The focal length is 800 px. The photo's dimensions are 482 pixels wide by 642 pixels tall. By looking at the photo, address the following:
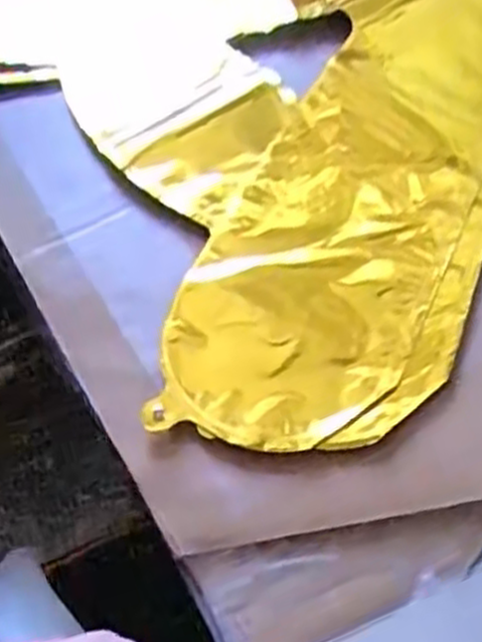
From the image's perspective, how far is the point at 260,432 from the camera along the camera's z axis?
1.088ft

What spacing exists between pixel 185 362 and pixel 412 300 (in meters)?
0.11

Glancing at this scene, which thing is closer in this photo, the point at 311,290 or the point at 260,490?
the point at 260,490

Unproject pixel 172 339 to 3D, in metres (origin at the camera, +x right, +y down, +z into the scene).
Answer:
(-0.031, 0.009, 0.359)

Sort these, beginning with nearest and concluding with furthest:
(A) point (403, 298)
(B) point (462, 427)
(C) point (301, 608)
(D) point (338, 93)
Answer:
1. (C) point (301, 608)
2. (B) point (462, 427)
3. (A) point (403, 298)
4. (D) point (338, 93)

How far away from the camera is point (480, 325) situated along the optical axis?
14.11 inches

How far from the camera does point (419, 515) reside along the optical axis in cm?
31.1

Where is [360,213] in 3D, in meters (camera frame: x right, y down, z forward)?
(0.058, -0.052, 0.394)

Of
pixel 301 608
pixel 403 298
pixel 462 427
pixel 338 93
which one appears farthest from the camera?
pixel 338 93

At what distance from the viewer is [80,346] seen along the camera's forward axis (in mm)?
368

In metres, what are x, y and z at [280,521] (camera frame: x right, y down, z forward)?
(0.016, 0.081, 0.314)

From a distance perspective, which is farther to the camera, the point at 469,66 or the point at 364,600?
the point at 469,66

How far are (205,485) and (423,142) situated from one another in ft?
0.69

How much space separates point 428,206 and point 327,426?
0.13 metres

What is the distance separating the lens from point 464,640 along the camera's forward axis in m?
0.27

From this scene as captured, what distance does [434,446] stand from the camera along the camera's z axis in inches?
12.76

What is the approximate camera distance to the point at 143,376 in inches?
13.92

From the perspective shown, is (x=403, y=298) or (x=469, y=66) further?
(x=469, y=66)

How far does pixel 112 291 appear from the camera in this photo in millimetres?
391

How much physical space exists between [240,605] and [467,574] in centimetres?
8.8

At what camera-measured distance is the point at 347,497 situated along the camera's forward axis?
1.035 ft

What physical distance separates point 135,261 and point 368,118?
14.3cm

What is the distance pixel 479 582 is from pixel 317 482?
2.86 inches
